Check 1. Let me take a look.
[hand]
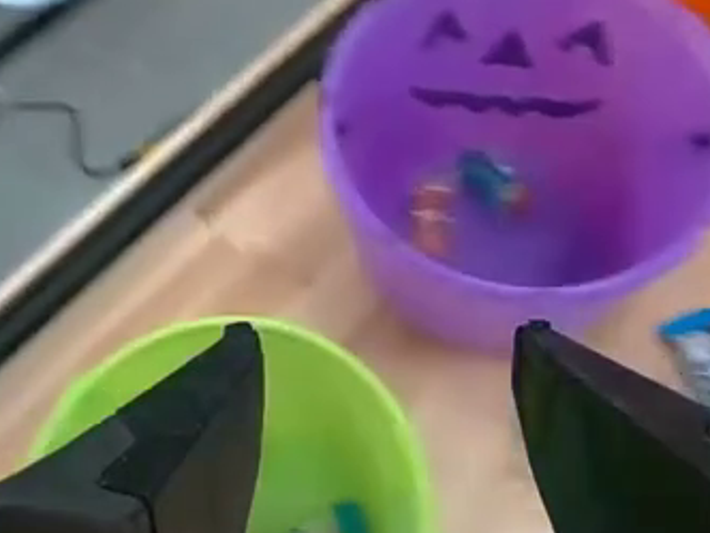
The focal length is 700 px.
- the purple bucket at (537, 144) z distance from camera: 40.8 centimetres
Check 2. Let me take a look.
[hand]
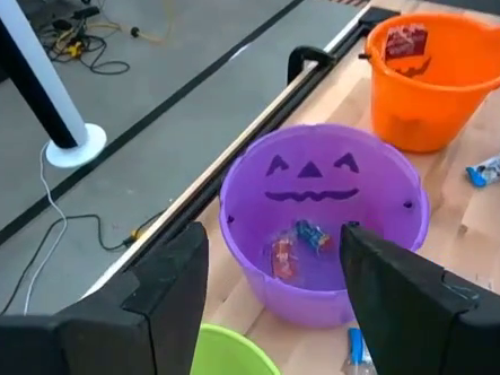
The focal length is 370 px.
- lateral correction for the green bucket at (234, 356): left
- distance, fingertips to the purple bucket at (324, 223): 33.7 centimetres
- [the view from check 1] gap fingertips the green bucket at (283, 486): 24.9 centimetres
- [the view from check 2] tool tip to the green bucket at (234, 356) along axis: 11.7 centimetres
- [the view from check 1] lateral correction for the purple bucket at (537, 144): right
